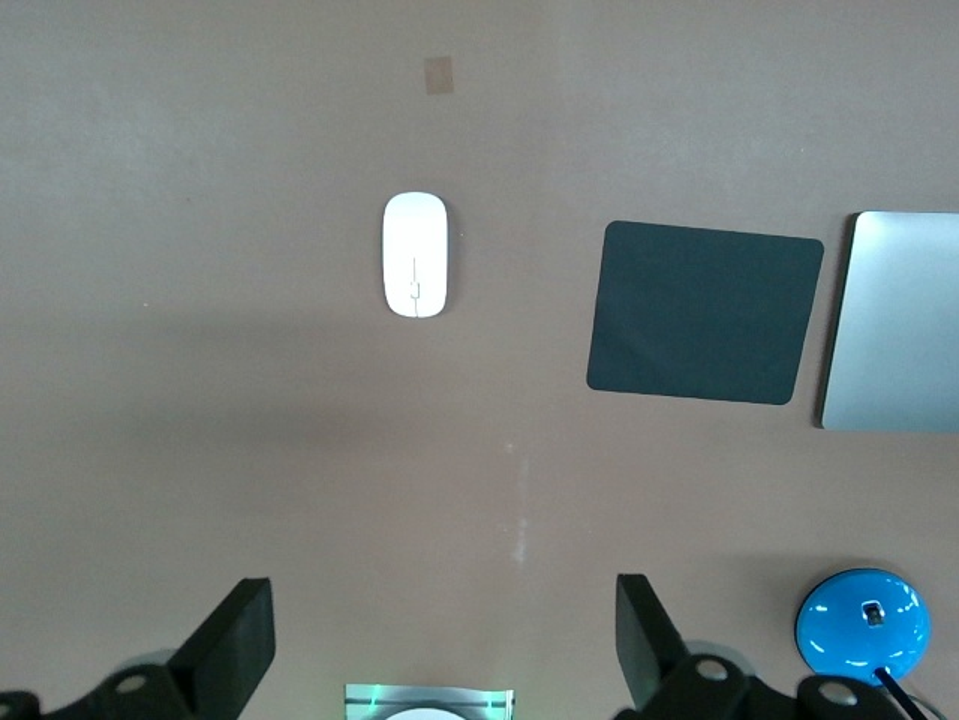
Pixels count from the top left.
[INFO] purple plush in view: no
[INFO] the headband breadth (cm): not visible
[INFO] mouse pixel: (415, 255)
